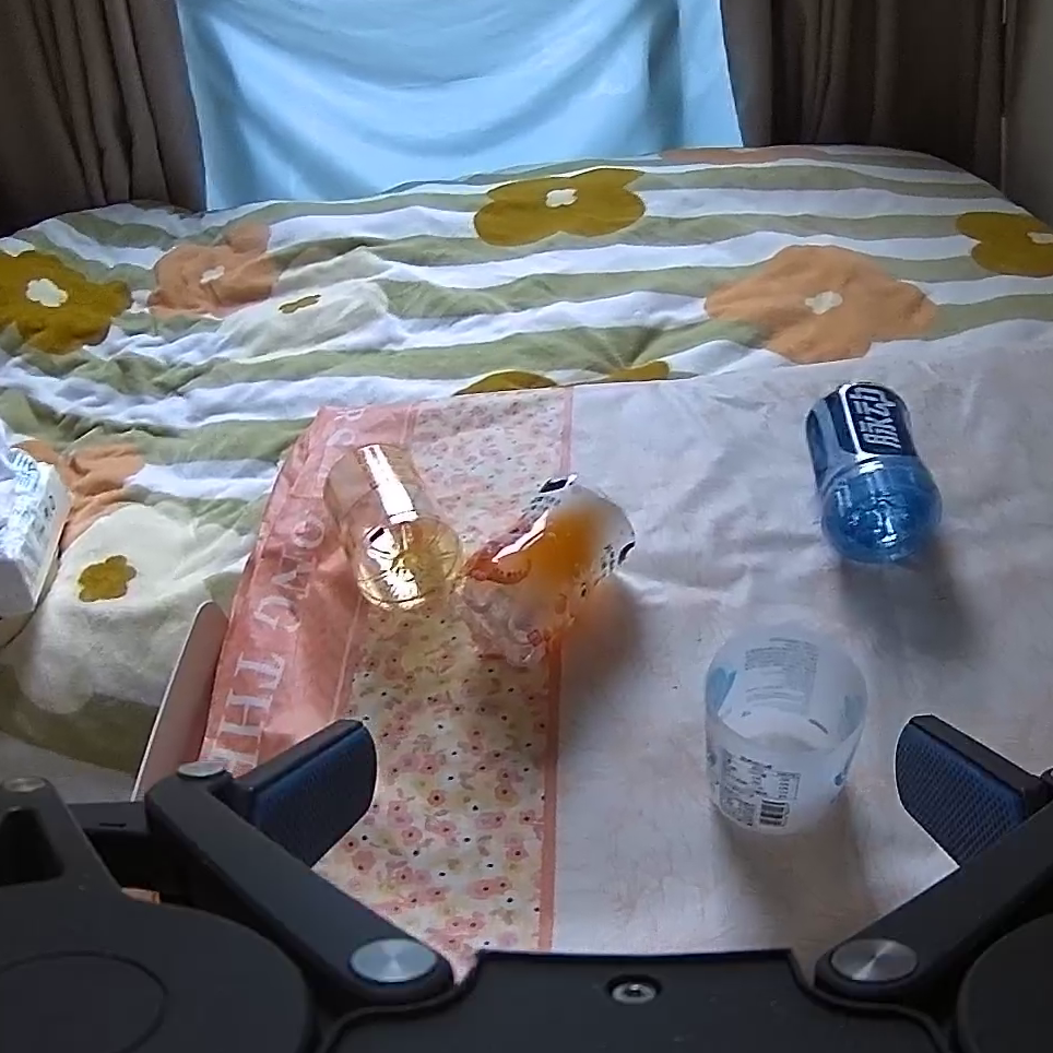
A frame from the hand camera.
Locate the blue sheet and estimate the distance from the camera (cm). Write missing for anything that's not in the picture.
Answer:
(x=442, y=35), 136 cm
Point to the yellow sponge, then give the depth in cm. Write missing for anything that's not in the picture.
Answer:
missing
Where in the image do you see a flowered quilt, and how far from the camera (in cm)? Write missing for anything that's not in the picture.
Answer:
(x=432, y=308), 102 cm
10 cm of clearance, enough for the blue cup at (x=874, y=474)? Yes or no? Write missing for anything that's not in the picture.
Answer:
Yes.
